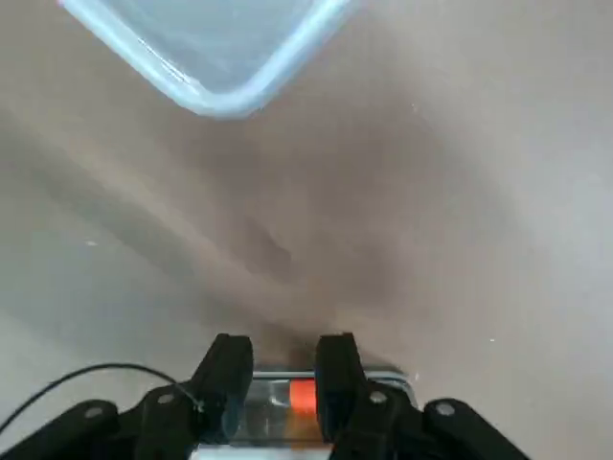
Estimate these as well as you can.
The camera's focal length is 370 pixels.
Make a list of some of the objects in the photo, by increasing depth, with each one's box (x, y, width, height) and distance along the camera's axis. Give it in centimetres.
clear plastic container: [62, 0, 290, 118], 14.3 cm
orange object: [289, 379, 27, 35], 20.0 cm
clear plastic container: [230, 368, 187, 82], 20.4 cm

